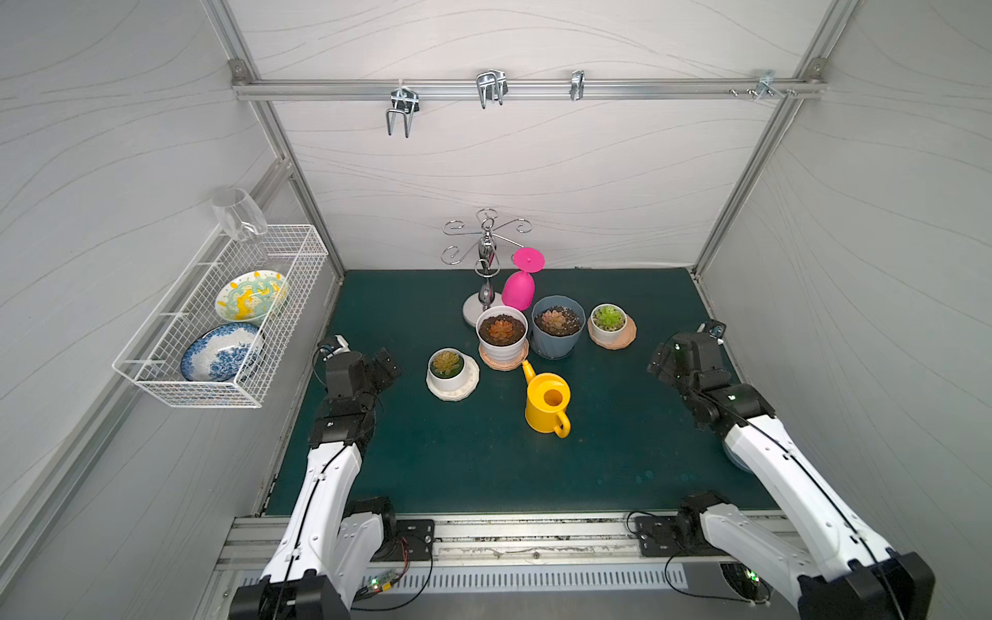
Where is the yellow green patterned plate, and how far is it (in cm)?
(253, 295), 72.4 cm
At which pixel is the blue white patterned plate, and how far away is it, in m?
(220, 353), 0.639 m
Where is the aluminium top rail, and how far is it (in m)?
(280, 91), 0.803 m
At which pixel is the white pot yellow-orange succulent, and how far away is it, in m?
(448, 367), 0.921 m
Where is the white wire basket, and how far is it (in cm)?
(216, 340), 63.3 cm
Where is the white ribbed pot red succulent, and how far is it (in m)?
(502, 329), 0.958 m
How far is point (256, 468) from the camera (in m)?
0.843
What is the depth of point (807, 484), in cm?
45.3
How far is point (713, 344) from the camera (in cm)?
59.2
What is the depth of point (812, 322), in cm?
82.0
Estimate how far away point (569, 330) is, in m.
0.984
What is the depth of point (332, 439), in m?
0.555
